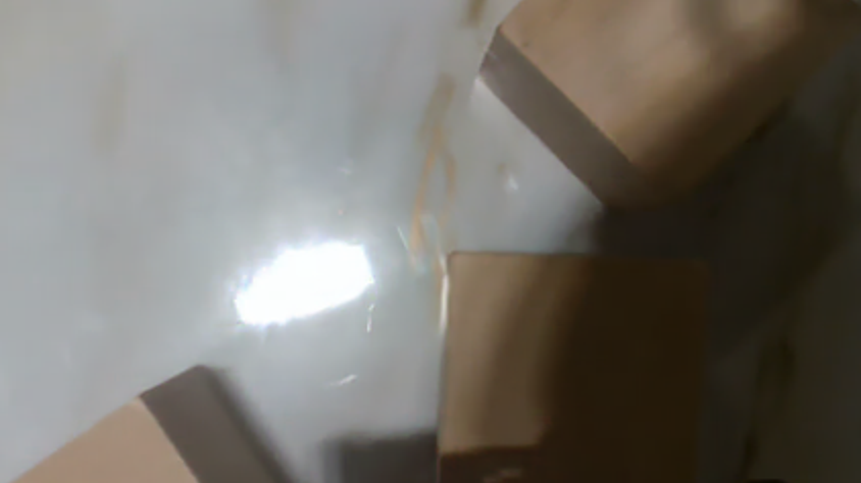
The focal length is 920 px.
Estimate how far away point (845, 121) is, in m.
0.266
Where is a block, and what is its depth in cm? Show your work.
Location: (578, 331)
Opposite edges: (442, 411), (696, 424)
Apparent span = √((696 − 442)² + (424 − 411)²) = 254 px
Physical span ≈ 5.8 cm
Depth = focal length × physical span / apparent span = 920 × 5.8 / 254 = 21.0 cm
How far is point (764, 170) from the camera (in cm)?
26.7
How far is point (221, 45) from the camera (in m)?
0.274
